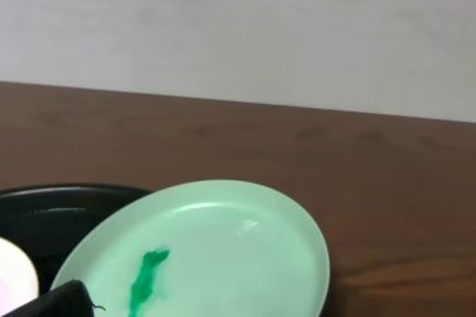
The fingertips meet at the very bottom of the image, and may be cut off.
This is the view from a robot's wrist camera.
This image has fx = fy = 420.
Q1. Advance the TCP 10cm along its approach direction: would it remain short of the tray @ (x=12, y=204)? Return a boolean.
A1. True

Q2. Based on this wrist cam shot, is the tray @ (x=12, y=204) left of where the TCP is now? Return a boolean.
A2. True

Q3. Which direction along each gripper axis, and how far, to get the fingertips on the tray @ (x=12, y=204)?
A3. Left 22.9cm, down 10.1cm and forward 22.1cm

